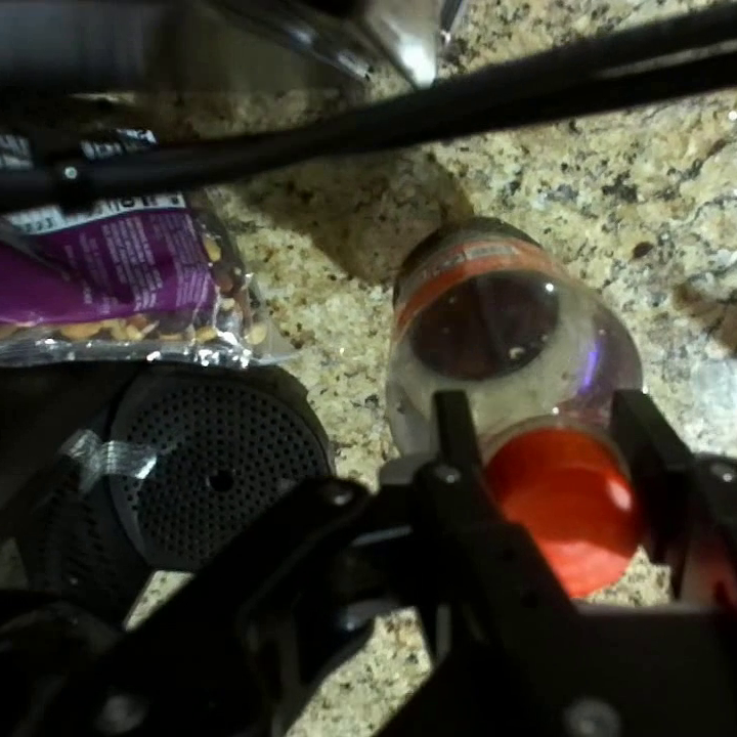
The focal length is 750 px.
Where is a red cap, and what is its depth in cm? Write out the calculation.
Pixel: (557, 482)
Edge pixels: (518, 435), (626, 566)
Size in pixels = sqrt((626 - 518)^2 + (566 - 435)^2) = 170 px
Actual size: about 3.2 cm
Distance = focal length * actual size / size in pixels = 750 * 3.2 / 170 = 14.1 cm
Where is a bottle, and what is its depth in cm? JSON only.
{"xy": [508, 334], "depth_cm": 19.1}
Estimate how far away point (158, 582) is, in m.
0.464
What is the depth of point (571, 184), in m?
0.376
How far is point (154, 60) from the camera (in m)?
0.350
